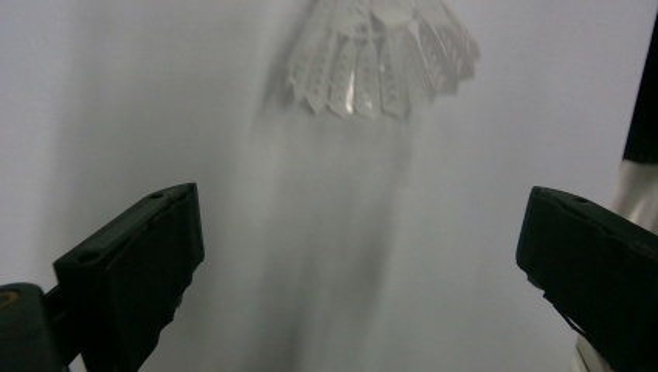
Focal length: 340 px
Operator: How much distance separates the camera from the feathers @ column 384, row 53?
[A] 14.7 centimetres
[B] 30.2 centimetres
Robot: A
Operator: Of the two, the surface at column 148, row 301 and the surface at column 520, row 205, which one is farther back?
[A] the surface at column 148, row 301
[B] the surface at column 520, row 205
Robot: B
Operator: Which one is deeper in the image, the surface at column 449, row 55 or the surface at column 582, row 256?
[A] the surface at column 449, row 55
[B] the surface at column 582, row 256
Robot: A
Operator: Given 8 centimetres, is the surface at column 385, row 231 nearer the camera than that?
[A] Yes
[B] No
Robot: B
